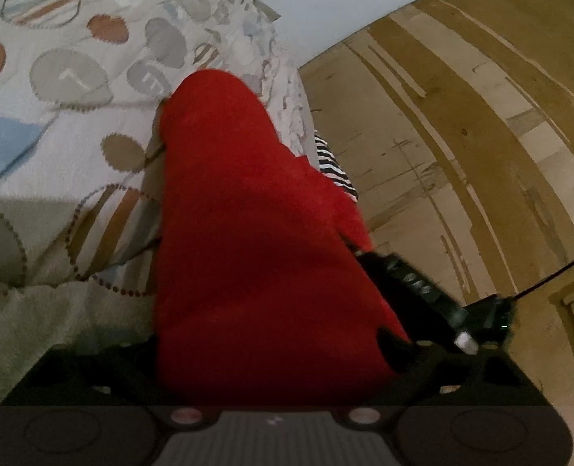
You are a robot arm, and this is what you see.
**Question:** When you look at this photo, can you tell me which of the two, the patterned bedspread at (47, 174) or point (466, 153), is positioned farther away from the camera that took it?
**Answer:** point (466, 153)

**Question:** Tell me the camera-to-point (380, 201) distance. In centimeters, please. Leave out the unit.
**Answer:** 90.2

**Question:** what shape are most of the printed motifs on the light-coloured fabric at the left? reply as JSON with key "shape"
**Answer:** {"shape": "round"}

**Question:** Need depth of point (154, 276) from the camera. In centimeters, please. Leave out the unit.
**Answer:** 16.9

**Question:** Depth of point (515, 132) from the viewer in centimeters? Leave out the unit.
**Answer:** 69.4

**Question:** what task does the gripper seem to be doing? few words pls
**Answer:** Handling red fabric on a bed

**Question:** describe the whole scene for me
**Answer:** A bright red piece of cloth lies bunched up in the middle, right in front of the black gripper. Under it is a light bedspread or quilt printed with grey and brown spots, and a bit of black-and-white striped cloth shows behind the red one. A wood-look plank floor in mixed brown and pale tones runs along the right side.

